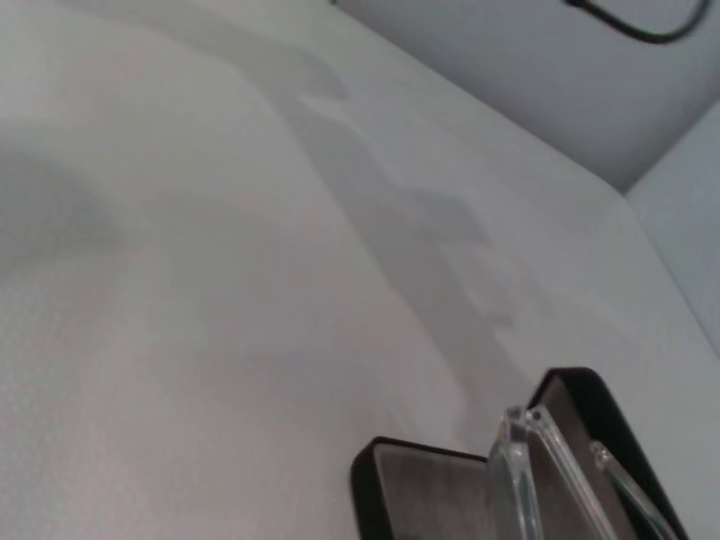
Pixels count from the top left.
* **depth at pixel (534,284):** 49.8 cm
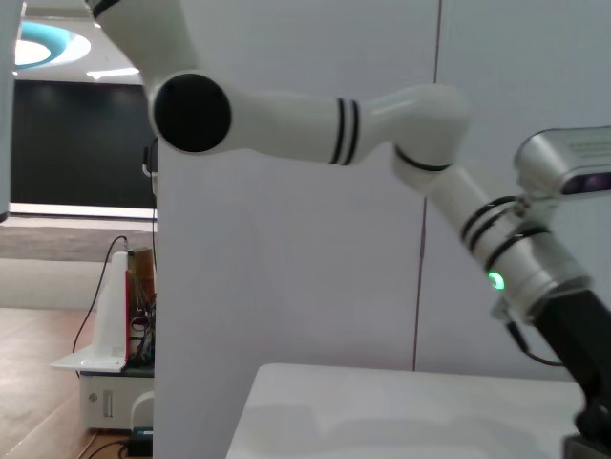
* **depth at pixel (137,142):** 391.2 cm
